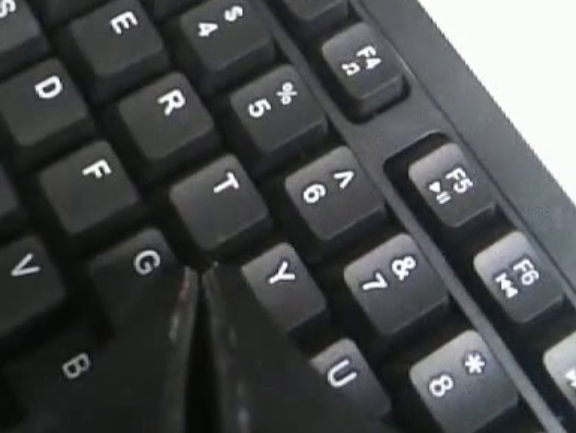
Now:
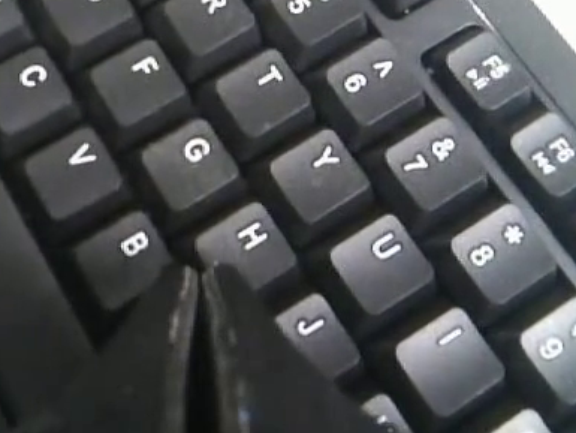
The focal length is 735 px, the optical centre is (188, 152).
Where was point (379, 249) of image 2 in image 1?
[333, 377]
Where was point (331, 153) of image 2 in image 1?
[287, 269]
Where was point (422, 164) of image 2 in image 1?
[382, 283]
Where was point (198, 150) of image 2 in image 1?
[148, 262]
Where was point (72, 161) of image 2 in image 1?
[14, 272]
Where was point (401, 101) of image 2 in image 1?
[362, 214]
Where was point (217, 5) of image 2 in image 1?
[174, 105]
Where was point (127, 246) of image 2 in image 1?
[69, 368]
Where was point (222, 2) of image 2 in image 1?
[179, 102]
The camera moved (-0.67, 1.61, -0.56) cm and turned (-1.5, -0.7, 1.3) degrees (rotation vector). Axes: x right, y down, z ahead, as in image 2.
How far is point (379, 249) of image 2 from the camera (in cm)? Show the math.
Match in image 1: (333, 377)
Lens distortion: small
Without the rotation = (333, 377) rotated by (1.5, 0.7, -1.3) degrees = (346, 353)
Disparity in y = 353 − 249 = 104 px
Pixels from centre = 353 − 152 = 201 px
Depth = (focal length × move down − pixels from centre × move ahead) ÷ disparity = (735 × 1.61 − 201 × (-0.56)) ÷ 104 = (1183.35 − (-112.56)) ÷ 104 = 1295.91 ÷ 104 = 12.5 cm
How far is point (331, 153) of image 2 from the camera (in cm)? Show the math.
Match in image 1: (287, 269)
Lens distortion: small
Without the rotation = (287, 269) rotated by (1.5, 0.7, -1.3) degrees = (298, 247)
Disparity in y = 247 − 153 = 94 px
Pixels from centre = 247 − 152 = 95 px
Depth = (focal length × move down − pixels from centre × move ahead) ÷ disparity = (735 × 1.61 − 95 × (-0.56)) ÷ 94 = (1183.35 − (-53.2)) ÷ 94 = 1236.55 ÷ 94 = 13.2 cm
